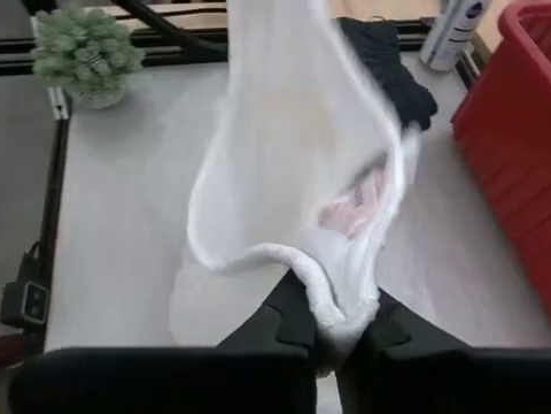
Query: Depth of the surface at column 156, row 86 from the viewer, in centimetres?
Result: roughly 65.7 centimetres
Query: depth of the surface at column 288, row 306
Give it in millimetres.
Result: roughly 75 millimetres
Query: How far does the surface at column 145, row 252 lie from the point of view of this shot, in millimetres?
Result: roughly 511 millimetres
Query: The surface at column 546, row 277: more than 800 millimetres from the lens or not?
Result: no
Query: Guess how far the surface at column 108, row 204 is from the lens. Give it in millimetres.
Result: roughly 542 millimetres
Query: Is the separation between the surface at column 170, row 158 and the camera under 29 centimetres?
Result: no
